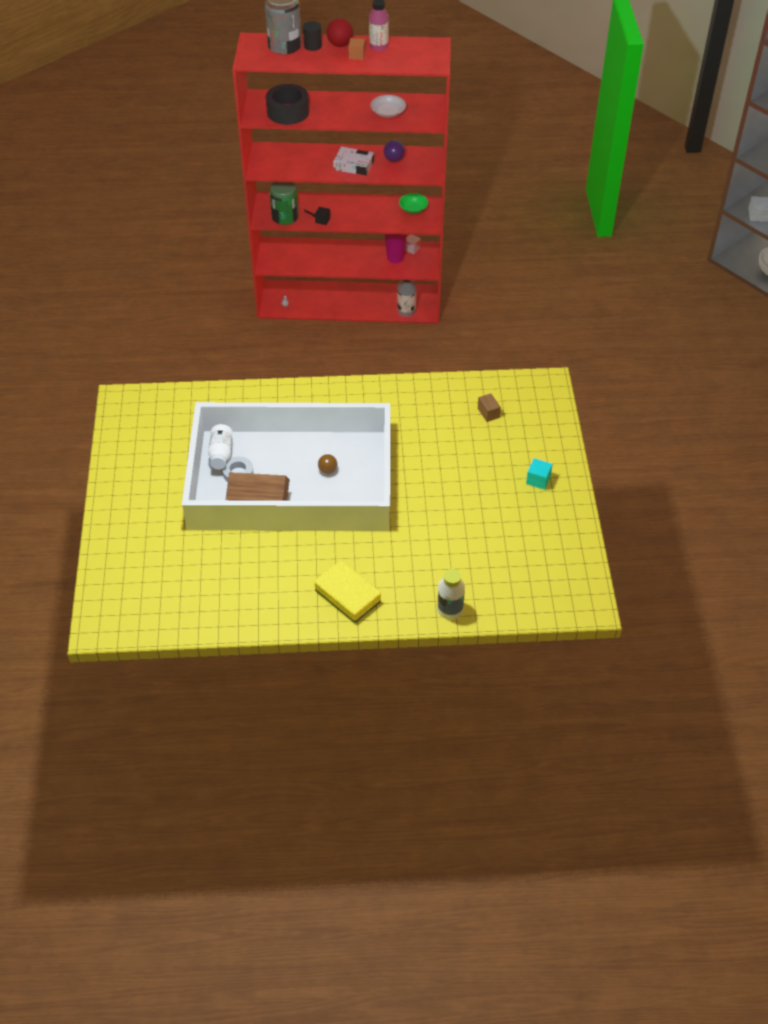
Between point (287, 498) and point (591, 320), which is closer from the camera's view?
point (287, 498)

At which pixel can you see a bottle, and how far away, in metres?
(451, 595), 2.288 metres

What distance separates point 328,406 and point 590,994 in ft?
4.149

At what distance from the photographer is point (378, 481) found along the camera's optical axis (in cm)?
254.5

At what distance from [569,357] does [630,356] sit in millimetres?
173

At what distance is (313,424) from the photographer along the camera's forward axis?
102.76 inches

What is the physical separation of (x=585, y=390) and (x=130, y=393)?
1.442m

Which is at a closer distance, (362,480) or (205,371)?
(362,480)

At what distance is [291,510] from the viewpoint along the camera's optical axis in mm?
2424

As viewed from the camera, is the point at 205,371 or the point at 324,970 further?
the point at 205,371

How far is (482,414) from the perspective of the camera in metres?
2.657

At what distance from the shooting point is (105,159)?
14.202 feet

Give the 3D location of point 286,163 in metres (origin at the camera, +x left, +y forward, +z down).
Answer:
(0.259, 3.505, -0.926)

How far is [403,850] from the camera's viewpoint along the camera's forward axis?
9.141 feet

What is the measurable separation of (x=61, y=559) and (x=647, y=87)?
2.605 metres

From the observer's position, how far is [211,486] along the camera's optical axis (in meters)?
2.537

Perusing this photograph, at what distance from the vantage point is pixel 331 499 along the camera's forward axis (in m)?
2.516

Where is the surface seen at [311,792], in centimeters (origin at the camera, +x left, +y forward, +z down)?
(15.8, 287.2, 61.1)
